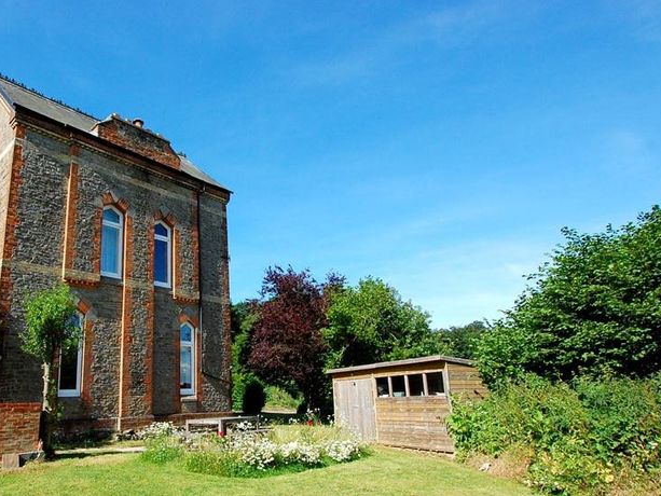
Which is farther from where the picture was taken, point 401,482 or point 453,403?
point 453,403

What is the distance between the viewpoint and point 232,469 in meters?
9.87

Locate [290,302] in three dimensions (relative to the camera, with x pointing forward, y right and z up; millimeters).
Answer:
(22745, -1916, -2589)

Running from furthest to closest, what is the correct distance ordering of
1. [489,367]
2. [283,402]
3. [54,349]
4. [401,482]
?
1. [283,402]
2. [489,367]
3. [54,349]
4. [401,482]

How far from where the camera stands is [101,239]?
51.5ft

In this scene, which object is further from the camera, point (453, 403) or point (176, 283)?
point (176, 283)

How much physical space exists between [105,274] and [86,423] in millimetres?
4662

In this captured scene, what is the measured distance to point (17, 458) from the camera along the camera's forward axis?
954cm

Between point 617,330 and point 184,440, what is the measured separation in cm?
1102

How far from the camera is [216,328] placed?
1871cm

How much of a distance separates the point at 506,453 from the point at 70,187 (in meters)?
14.6

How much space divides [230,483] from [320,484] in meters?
1.73

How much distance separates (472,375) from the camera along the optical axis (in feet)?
48.2

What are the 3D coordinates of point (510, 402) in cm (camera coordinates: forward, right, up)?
(1168, 427, -369)

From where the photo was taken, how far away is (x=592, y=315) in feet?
42.5

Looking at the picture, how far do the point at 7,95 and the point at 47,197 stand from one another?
3693 millimetres

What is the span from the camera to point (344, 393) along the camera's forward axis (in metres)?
18.1

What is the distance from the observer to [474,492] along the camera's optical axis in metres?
9.32

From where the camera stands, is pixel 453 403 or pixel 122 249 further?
pixel 122 249

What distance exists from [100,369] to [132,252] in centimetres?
405

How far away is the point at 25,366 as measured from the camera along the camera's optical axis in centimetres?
1272

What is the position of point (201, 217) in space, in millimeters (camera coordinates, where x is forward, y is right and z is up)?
(19496, -5327, 1257)

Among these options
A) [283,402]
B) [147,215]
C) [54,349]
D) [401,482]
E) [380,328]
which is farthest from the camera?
[283,402]
